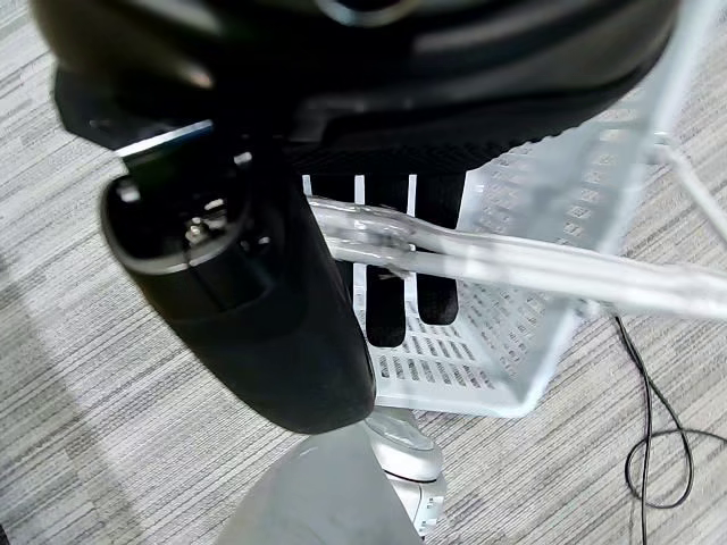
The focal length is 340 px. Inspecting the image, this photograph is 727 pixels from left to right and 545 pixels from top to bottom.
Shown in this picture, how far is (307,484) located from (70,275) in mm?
751

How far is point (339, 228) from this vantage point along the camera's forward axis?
0.327 ft

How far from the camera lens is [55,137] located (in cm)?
73.7

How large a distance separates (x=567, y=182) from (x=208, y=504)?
27.66 inches

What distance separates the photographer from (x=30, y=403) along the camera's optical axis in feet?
2.068

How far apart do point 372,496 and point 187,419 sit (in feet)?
1.795

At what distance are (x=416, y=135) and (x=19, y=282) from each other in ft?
3.052

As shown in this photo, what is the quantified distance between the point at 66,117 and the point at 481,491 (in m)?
0.681

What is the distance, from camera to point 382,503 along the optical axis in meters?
0.188

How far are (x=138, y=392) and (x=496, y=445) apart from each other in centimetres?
64.6

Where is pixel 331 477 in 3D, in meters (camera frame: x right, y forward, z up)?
(-0.016, 0.184, -0.104)

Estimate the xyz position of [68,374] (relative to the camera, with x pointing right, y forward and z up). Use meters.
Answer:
(-0.548, 0.638, -0.169)

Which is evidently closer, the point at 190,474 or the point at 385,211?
the point at 385,211

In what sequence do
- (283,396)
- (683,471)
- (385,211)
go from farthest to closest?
(683,471) → (385,211) → (283,396)

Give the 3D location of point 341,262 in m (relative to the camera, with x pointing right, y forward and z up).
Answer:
(-0.006, 0.101, 0.006)

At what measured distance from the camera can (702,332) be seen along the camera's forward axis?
592mm

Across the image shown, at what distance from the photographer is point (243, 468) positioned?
23.41 inches

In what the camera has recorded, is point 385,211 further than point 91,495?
No

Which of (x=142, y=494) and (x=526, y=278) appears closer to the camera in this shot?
(x=526, y=278)

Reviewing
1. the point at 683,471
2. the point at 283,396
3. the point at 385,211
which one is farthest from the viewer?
the point at 683,471

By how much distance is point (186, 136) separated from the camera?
0.047m

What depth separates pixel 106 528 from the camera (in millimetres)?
585

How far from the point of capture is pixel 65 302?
0.664 m
